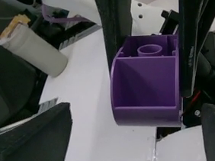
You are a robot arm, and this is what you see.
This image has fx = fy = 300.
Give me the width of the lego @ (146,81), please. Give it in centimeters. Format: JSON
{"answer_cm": 3.3}
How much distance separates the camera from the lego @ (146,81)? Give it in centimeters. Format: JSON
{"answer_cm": 14.8}
